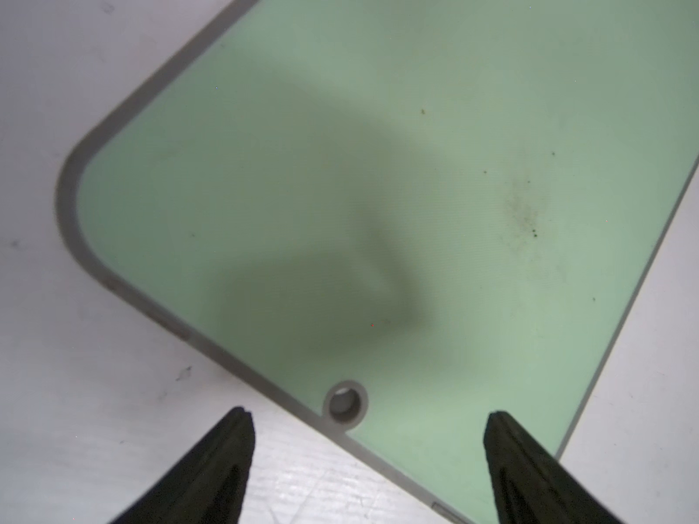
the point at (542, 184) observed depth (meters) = 0.146
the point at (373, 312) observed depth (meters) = 0.126
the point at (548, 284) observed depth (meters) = 0.145
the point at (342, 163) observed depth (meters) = 0.122
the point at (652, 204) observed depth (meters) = 0.168
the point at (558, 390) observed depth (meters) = 0.146
